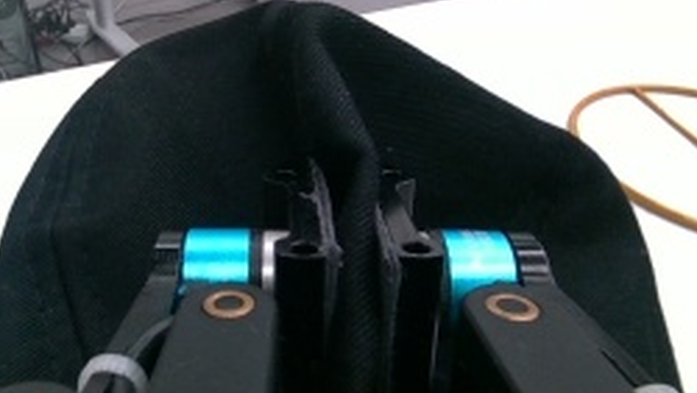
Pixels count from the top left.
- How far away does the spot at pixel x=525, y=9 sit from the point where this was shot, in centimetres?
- I'd estimate 54.2 centimetres.
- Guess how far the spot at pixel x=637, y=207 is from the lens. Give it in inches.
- 13.2 inches, roughly.
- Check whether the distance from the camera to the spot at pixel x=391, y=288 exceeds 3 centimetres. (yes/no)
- Yes.
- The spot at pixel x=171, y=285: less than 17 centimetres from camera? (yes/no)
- Yes.
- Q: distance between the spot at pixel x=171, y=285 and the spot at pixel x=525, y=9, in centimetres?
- approx 52.3 centimetres
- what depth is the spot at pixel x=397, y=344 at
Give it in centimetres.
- 8.2 centimetres from the camera.
